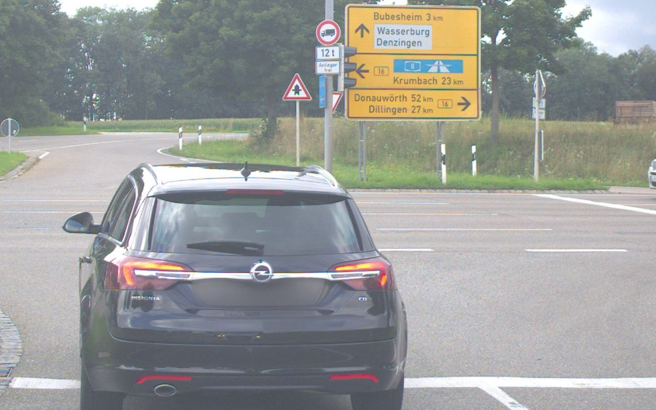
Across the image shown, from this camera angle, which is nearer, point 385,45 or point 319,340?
point 319,340

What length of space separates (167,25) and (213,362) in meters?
63.2

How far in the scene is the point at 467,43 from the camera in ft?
133

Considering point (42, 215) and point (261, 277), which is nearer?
point (261, 277)

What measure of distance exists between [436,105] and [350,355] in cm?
3239

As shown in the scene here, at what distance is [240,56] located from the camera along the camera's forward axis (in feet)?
225

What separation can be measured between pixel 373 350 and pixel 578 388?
3.13 meters

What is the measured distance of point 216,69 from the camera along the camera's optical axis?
70.6 meters

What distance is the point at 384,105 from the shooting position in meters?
40.3

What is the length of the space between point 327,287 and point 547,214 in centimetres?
2285

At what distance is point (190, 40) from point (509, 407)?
2379 inches

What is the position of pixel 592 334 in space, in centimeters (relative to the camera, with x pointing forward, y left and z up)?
(1448, -232, -113)

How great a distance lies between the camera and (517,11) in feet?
190

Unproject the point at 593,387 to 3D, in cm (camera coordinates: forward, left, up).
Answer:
(1131, -182, -124)

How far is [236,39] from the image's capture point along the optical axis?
224 feet

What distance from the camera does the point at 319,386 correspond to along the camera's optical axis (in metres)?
8.47

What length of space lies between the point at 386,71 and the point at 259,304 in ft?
105

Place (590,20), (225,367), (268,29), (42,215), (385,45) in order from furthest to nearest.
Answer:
(268,29), (590,20), (385,45), (42,215), (225,367)

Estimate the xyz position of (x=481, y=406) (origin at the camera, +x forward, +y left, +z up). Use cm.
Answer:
(1019, -95, -124)

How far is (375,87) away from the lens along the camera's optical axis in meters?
40.2

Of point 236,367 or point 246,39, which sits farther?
point 246,39

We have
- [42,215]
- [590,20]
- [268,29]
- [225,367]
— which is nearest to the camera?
[225,367]

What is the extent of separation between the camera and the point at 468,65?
4063cm
